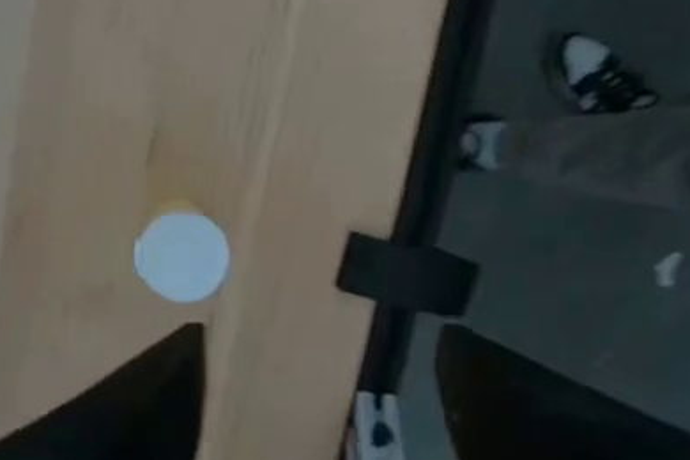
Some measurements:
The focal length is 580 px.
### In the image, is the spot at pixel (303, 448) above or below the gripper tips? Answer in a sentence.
In the image, the spot at pixel (303, 448) is below the gripper tips.

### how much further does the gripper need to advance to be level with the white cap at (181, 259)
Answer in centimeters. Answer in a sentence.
For the fingertips to be even with the white cap at (181, 259), the arm must advance 5.9 centimeters.

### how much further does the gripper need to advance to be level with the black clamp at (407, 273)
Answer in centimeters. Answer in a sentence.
For the fingertips to be even with the black clamp at (407, 273), the arm must advance 12.5 centimeters.

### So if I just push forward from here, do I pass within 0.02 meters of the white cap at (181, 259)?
No

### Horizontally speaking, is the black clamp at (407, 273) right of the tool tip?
Yes

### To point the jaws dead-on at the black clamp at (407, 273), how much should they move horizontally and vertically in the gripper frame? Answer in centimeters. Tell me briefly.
Move 4.3 centimeters right and 3.2 centimeters down.

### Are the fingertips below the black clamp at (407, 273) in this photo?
Yes.

